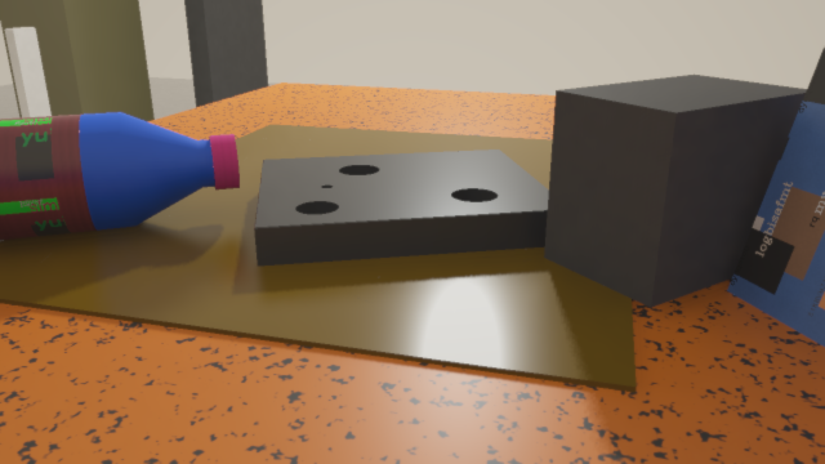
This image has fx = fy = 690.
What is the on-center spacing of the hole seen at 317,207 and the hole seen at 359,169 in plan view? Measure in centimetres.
7.3cm.
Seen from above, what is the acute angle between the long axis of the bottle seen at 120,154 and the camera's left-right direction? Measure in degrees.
18 degrees.
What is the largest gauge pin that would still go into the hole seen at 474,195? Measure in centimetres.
2.5cm.
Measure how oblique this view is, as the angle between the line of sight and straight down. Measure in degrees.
70 degrees.
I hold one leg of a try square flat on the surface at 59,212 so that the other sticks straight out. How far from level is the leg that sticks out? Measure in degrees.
22 degrees.
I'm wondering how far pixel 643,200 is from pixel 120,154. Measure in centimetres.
24.6cm.
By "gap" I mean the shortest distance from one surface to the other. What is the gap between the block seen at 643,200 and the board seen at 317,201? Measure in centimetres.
0.5cm.
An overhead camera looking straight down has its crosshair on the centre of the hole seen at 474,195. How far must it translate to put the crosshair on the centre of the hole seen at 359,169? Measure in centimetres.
8.2cm.
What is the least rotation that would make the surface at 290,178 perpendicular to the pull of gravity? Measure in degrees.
0 degrees.
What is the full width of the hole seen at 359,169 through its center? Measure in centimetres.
2.4cm.
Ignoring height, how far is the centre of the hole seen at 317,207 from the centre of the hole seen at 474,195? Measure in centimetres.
8.2cm.
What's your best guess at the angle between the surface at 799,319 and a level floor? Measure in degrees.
75 degrees.
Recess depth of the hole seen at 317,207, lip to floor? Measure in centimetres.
0.7cm.
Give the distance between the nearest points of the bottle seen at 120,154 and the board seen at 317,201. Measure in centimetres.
1.1cm.
